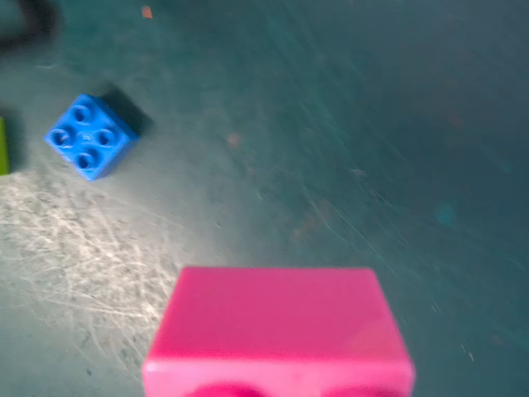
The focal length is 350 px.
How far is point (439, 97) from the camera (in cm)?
21.4
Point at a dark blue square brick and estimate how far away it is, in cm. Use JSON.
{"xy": [91, 136], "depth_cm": 19.1}
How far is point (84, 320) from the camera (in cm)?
22.2
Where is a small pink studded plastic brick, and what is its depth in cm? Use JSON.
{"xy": [278, 372], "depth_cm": 5.6}
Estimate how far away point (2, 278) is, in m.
0.215
